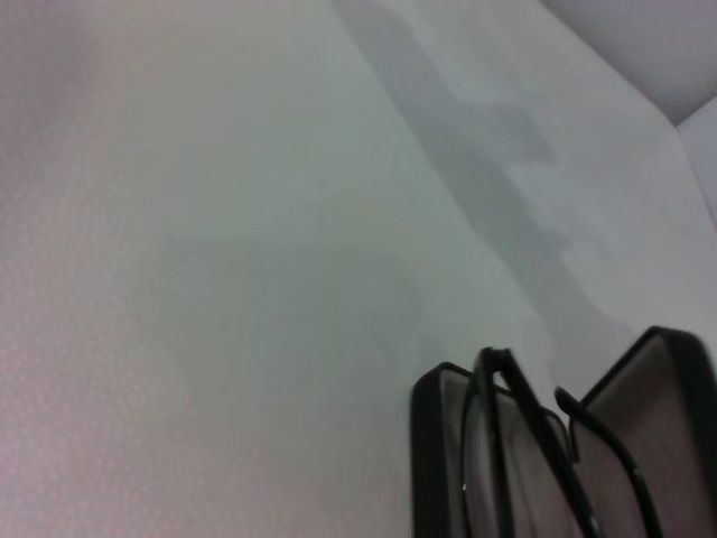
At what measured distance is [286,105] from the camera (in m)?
0.269

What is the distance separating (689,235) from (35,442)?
0.458 meters

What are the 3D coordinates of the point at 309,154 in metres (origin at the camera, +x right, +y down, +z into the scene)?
(-0.022, -0.046, 0.264)

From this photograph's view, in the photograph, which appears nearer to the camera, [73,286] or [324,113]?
[73,286]

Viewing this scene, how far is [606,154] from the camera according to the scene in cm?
47.3

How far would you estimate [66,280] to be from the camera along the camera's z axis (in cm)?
17.7

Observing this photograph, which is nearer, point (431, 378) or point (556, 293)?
point (431, 378)

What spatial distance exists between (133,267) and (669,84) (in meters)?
0.523

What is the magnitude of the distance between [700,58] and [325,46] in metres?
0.386

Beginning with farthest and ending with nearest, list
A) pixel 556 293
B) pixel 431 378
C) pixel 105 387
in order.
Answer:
pixel 556 293
pixel 431 378
pixel 105 387

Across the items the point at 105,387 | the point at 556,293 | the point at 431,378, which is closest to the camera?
the point at 105,387

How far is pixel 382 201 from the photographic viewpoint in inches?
10.92

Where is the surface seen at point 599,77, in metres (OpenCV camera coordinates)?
(0.194, -0.160, 0.567)

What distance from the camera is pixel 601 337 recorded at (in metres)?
0.334

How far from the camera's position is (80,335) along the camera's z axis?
0.567 ft

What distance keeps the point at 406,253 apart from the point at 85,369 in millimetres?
136

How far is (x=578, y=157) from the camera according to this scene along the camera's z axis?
0.437 m

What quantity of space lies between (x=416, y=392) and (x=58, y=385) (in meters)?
0.117

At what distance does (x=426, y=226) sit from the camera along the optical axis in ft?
0.942

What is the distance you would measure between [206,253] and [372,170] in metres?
0.097

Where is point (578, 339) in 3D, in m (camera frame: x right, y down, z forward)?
(0.100, 0.032, 0.320)

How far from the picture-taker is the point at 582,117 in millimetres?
486
